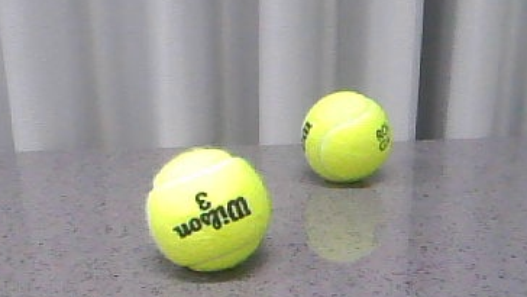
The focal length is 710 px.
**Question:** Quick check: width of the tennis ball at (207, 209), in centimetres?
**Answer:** Something like 6.5 centimetres.

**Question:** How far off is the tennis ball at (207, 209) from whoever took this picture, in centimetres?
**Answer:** About 36.5 centimetres.

